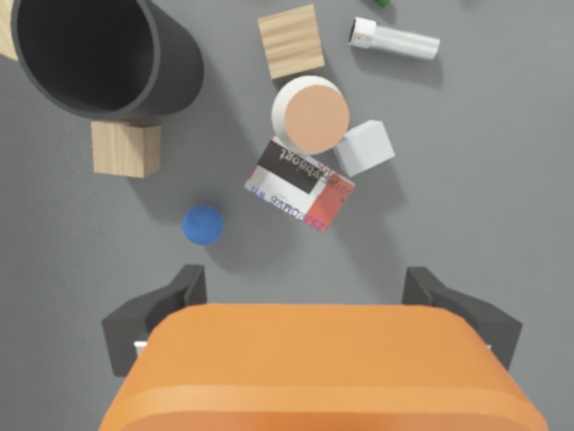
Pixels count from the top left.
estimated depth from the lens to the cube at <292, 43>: 22 centimeters
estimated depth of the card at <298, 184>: 29 centimeters
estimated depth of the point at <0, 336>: 34 centimeters
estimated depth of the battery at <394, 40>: 24 centimeters
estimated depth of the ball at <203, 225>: 27 centimeters
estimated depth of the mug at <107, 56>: 25 centimeters
